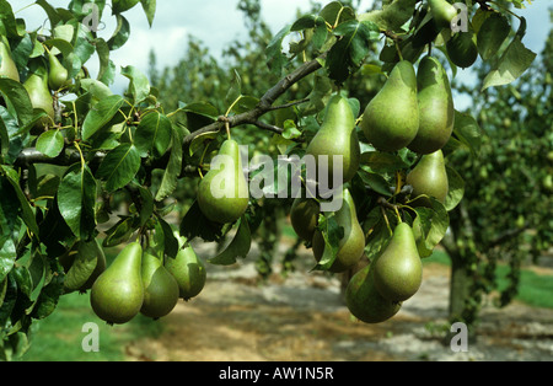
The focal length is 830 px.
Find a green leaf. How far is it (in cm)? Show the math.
Pixel: (172, 167)
Edge pixels: (161, 200), (180, 130)
Apparent size = √((180 - 161)² + (200 - 130)²) = 73 px
Physical size ≈ 7.8 cm
Distance from the camera = focal length · physical size / apparent size = 830 · 7.8 / 73 = 88.7 cm
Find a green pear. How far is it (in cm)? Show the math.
Pixel: (433, 107)
Edge pixels: (431, 153), (434, 58)
Apparent size = √((434 - 431)² + (153 - 58)²) = 95 px
Physical size ≈ 9.2 cm
Distance from the camera = focal length · physical size / apparent size = 830 · 9.2 / 95 = 80.4 cm
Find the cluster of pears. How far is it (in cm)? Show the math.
Pixel: (135, 280)
Edge pixels: (65, 283), (205, 280)
Apparent size = √((205 - 65)² + (283 - 280)²) = 140 px
Physical size ≈ 15.0 cm
Distance from the camera = focal length · physical size / apparent size = 830 · 15.0 / 140 = 88.9 cm
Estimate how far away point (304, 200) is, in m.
0.88
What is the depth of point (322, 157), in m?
0.81
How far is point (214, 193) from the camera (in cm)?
83.8
